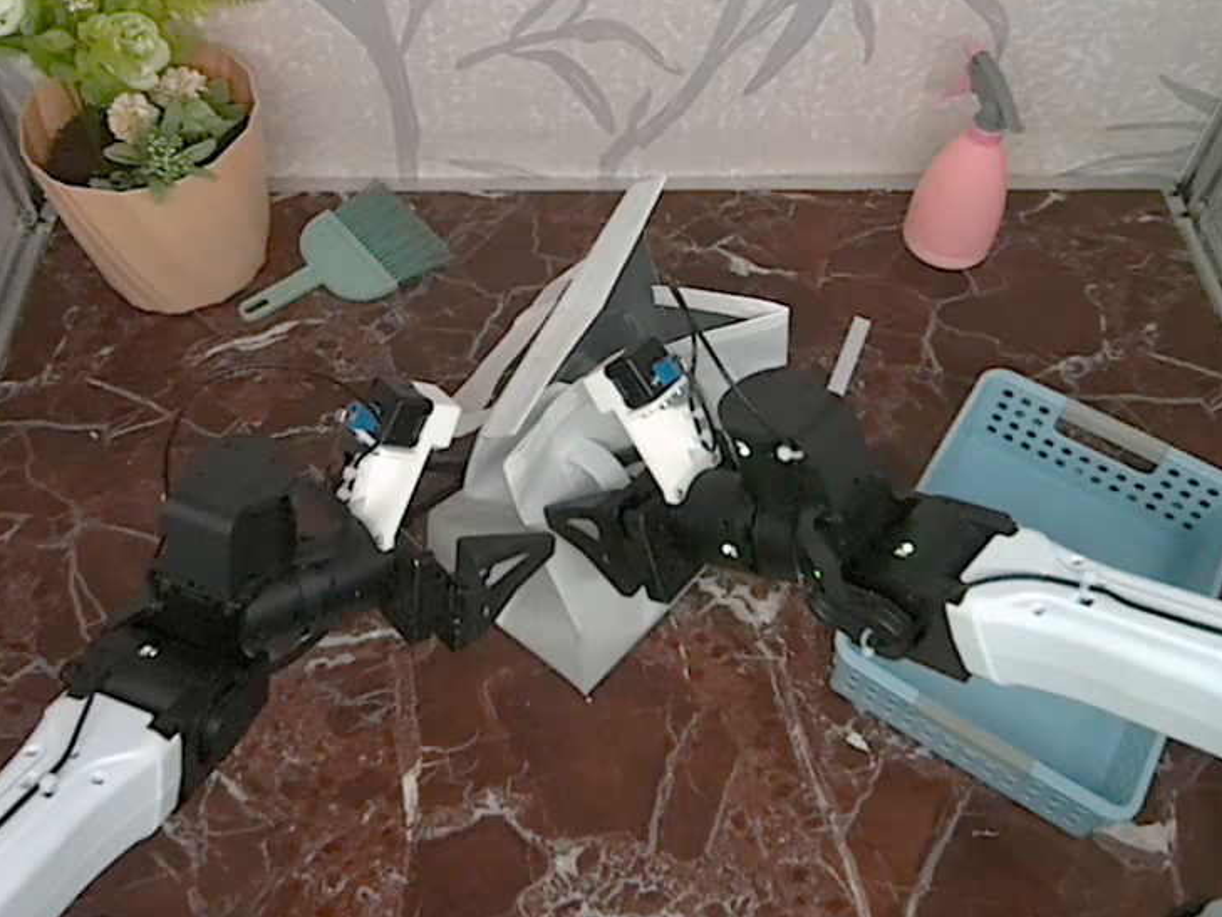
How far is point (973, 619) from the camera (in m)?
0.577
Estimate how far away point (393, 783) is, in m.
0.866
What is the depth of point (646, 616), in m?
0.900
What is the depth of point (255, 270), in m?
1.156
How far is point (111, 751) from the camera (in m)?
0.556
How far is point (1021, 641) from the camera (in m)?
0.565
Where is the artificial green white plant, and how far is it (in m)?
(108, 42), 0.932 m
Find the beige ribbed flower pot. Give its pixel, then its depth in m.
(200, 247), 1.037 m
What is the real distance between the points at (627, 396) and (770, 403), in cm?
10.0
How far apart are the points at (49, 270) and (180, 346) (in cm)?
16.9
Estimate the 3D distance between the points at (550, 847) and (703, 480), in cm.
30.2
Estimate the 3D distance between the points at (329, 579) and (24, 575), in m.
0.411
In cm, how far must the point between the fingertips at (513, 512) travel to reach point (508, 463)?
4.3
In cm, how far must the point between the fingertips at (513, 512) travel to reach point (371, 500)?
11.2
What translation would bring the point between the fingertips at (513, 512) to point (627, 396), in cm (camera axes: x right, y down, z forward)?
6.9, -7.9, -6.3
